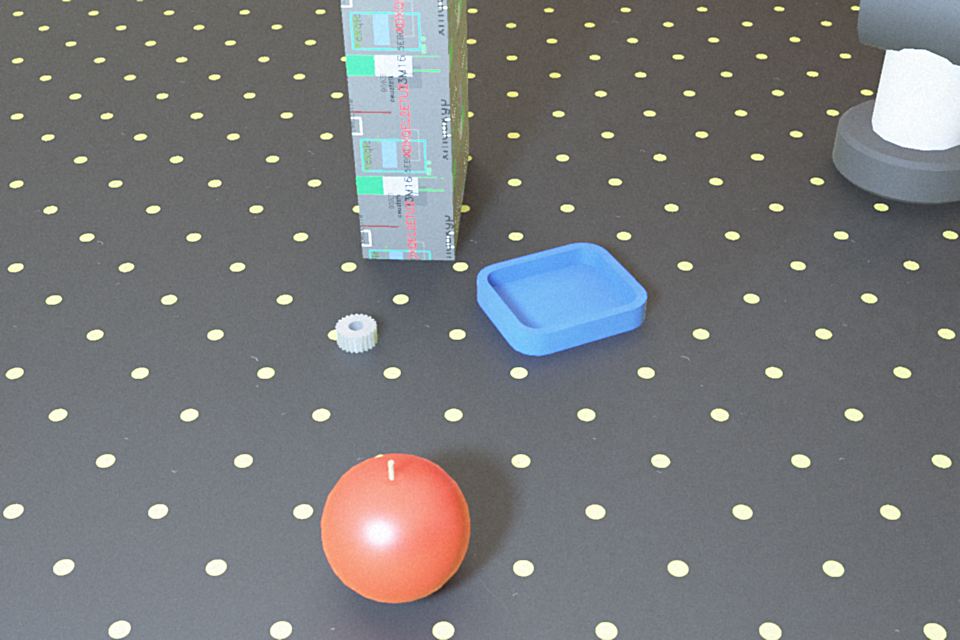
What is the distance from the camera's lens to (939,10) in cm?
79.8

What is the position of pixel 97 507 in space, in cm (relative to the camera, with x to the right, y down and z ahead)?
(-20.8, 10.2, 62.7)

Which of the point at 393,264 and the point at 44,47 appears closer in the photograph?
the point at 393,264

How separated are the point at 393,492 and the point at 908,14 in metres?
0.527

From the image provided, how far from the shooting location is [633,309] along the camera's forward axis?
741 mm

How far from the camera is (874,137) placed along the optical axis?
885mm

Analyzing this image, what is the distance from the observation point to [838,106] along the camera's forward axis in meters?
1.006

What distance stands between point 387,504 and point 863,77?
71.7 cm

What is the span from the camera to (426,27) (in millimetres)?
715

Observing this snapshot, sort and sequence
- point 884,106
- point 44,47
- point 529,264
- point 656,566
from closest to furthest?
point 656,566, point 529,264, point 884,106, point 44,47

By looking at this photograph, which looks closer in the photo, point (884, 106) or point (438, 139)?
point (438, 139)

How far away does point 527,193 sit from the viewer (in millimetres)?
892

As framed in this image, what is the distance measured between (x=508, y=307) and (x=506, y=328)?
0.032 meters

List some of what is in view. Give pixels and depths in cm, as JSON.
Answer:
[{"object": "tray", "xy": [560, 298], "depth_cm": 77.4}]

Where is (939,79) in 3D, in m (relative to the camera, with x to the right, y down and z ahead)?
(0.333, -0.174, 0.834)

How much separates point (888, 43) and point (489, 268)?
0.342 m

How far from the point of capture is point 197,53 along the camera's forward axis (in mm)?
1113

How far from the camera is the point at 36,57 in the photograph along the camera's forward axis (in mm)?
1110
